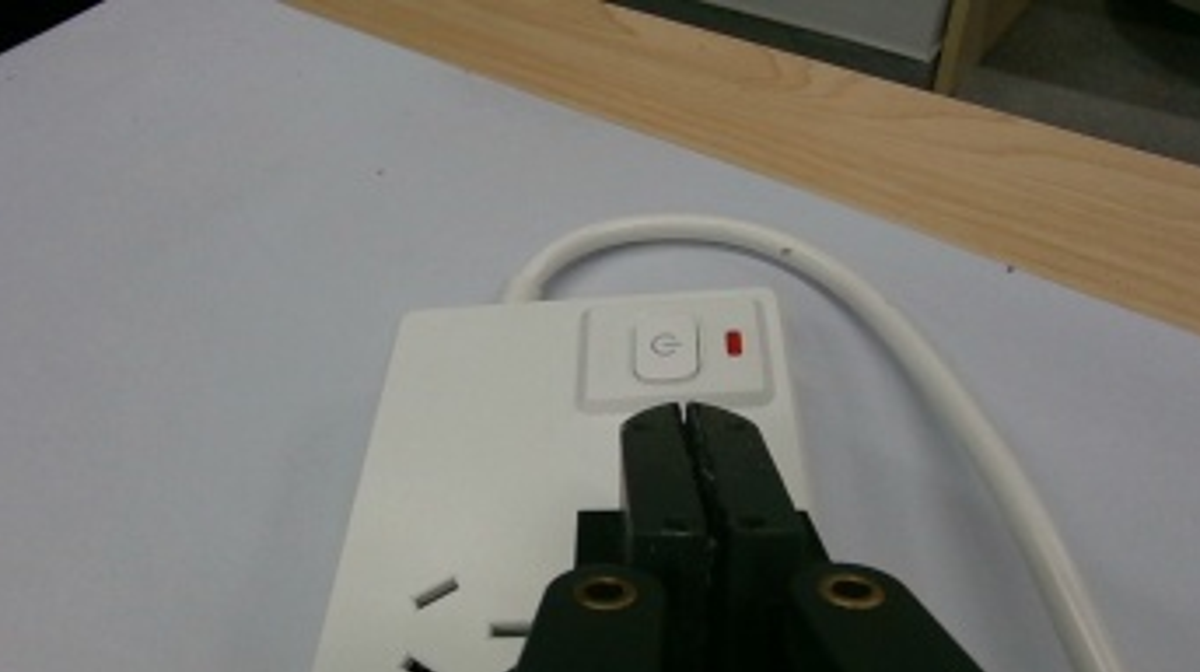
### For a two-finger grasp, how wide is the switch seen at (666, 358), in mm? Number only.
13

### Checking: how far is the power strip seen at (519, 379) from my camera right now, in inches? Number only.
6.2

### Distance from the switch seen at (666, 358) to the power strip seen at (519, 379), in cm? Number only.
3.0

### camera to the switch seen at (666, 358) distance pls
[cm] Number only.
15.3

